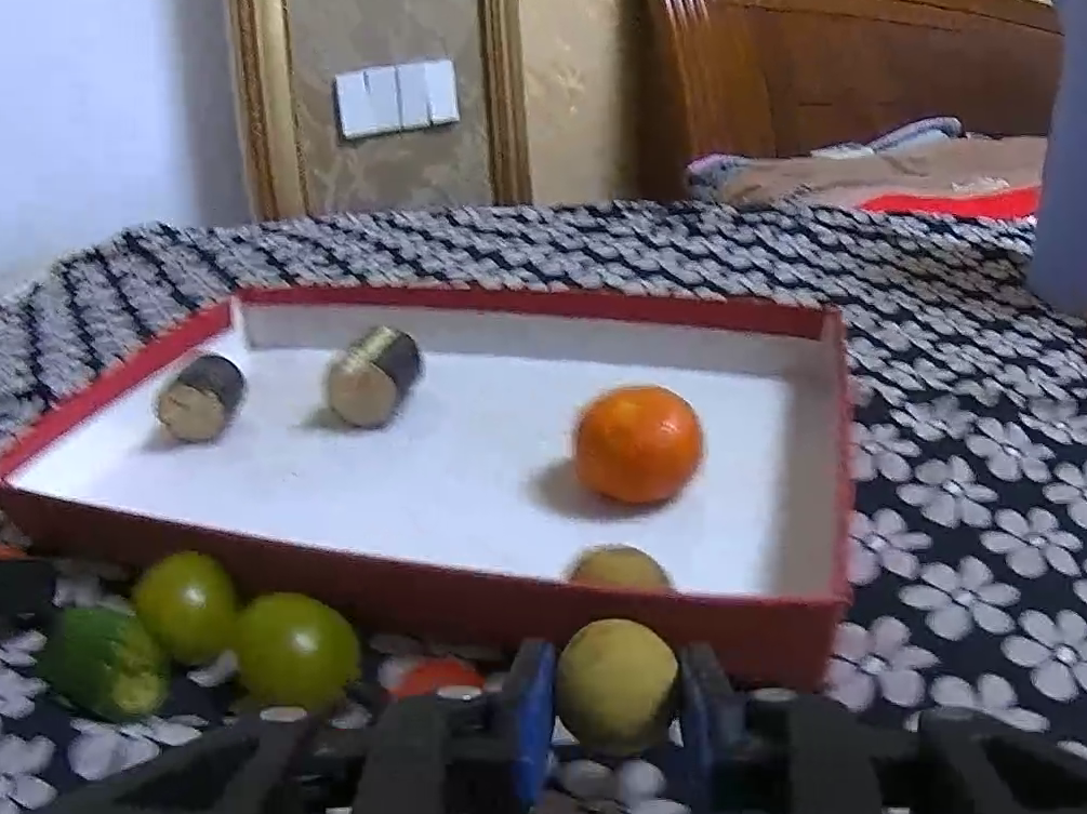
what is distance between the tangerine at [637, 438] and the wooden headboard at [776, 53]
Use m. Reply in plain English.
As the crow flies, the tangerine at [637, 438] to the wooden headboard at [776, 53] is 1.272 m.
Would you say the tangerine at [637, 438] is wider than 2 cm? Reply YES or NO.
YES.
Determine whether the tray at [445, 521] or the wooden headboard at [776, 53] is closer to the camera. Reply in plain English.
The tray at [445, 521] and the wooden headboard at [776, 53] differ in depth, and the closer of them is the tray.
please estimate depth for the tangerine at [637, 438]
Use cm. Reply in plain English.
The tangerine at [637, 438] appears at a camera distance of 26.4 cm.
